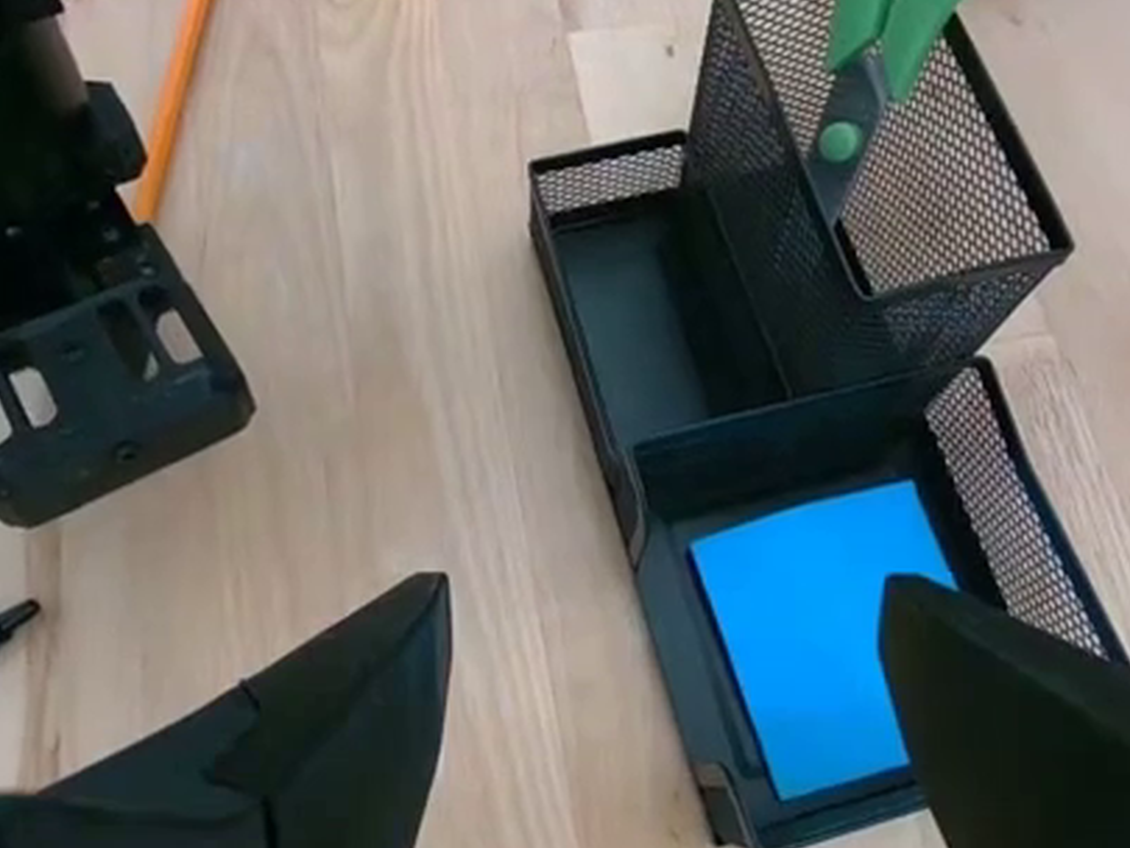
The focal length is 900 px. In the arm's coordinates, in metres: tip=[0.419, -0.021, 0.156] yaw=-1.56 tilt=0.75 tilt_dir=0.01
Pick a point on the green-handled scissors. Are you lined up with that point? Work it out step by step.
Green-handled scissors: at (871, 71)
Spot straight below the gripper: (612, 729)
Gap right in the image ≈ 0.066 m
Gap up in the image ≈ 0.154 m
Image right, in the arm's axes = (cos(yaw), sin(yaw)) = (cos(-1.56), sin(-1.56)) = (0.011, -1.000)
Image up, in the arm's axes = (-sin(yaw), cos(yaw)) = (1.000, 0.011)
Move = gap right · image right + gap up · image up = 0.066 · (0.011, -1.000) + 0.154 · (1.000, 0.011) = (0.155, -0.064) m
Goal = tip + move = (0.419, -0.021) + (0.155, -0.064) = (0.574, -0.085) m
Distance to move = √(0.155² + (-0.064)²) = 0.168 m
Lined up (within 0.02 m)? 0.168 ≥ 0.02, so no
